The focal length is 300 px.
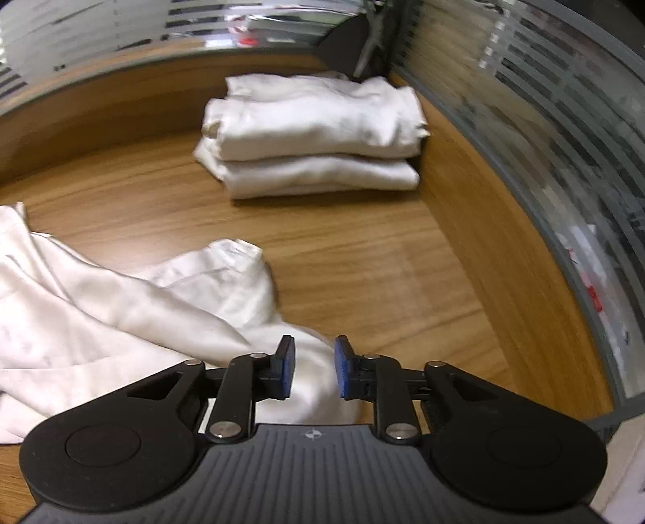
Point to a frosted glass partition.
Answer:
[544, 121]

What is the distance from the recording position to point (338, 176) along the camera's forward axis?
0.375 m

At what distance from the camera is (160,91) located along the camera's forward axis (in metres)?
0.384

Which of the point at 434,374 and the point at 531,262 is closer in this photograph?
the point at 434,374

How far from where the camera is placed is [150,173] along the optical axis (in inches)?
14.42

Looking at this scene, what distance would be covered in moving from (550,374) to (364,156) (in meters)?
0.351

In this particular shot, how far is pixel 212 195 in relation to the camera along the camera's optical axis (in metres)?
0.364

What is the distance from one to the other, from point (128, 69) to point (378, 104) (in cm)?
38.9

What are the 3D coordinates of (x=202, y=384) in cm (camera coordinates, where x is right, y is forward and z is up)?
(-3.3, 8.2, -3.4)

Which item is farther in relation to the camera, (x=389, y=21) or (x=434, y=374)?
(x=389, y=21)

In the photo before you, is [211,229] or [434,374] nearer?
[434,374]

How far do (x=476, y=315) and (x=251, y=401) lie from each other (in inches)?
13.12

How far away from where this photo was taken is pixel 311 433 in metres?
0.057

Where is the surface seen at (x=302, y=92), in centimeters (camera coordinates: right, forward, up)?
(-1.7, 36.0, 24.2)

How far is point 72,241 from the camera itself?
29.5 cm

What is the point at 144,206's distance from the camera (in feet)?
1.103

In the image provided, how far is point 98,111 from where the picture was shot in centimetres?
35.9

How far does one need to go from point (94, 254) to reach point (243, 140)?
0.742 ft
